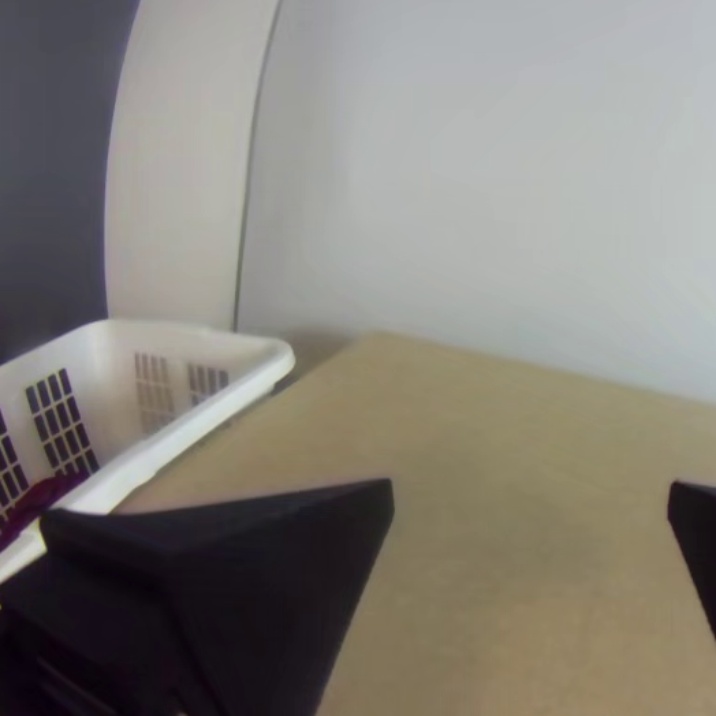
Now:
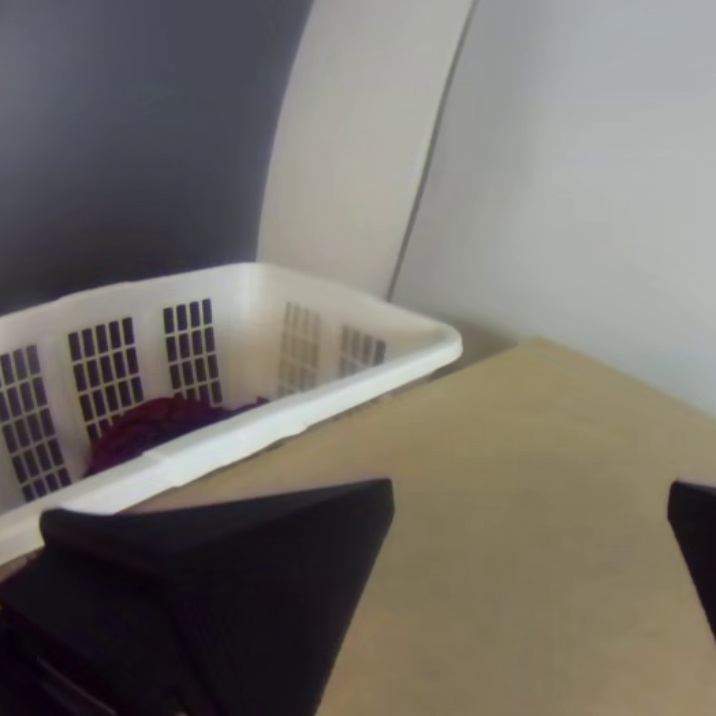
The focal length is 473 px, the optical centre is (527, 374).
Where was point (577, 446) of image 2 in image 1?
[418, 429]
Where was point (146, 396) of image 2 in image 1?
[31, 482]
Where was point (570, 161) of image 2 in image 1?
[380, 152]
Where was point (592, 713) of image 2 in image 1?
[472, 688]
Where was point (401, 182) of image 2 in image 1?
[225, 207]
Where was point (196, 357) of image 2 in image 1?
[65, 430]
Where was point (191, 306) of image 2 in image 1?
[50, 380]
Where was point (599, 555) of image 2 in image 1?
[452, 531]
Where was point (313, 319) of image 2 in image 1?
[160, 363]
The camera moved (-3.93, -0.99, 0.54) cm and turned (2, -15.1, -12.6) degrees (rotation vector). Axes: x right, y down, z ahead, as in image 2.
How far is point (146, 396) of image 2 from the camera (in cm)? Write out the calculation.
Same point in image 1: (31, 482)
Lens distortion: too large to triangulate
Depth ≈ 48.7 cm
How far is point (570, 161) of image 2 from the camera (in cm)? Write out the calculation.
Same point in image 1: (380, 152)
Lens distortion: too large to triangulate
Depth ≈ 65.7 cm
